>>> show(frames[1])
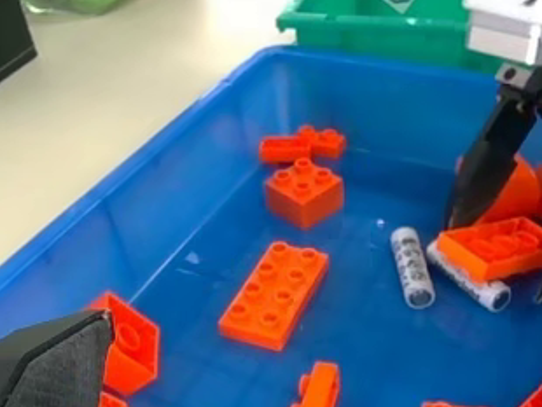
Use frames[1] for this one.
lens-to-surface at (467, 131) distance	37.9 centimetres
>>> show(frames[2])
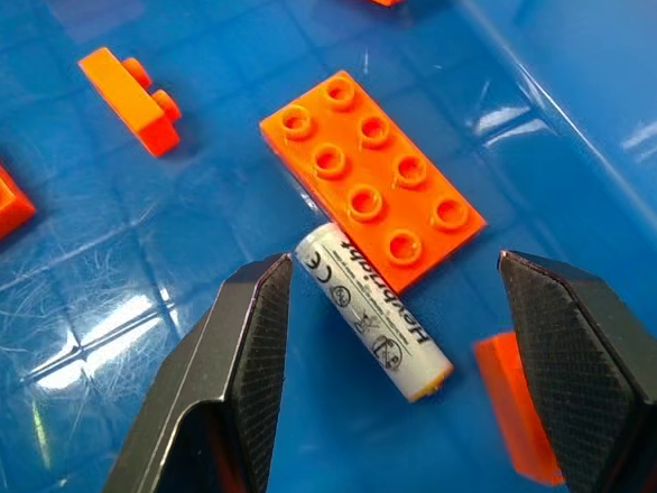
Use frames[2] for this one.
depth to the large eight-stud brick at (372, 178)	11.7 centimetres
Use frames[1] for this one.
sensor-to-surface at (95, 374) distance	9.4 centimetres
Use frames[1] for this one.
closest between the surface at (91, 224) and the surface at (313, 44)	the surface at (91, 224)
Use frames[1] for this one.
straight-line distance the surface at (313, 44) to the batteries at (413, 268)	16.3 centimetres
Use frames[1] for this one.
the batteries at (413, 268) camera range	31.5 centimetres
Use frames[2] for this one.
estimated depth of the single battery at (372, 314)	10.6 centimetres
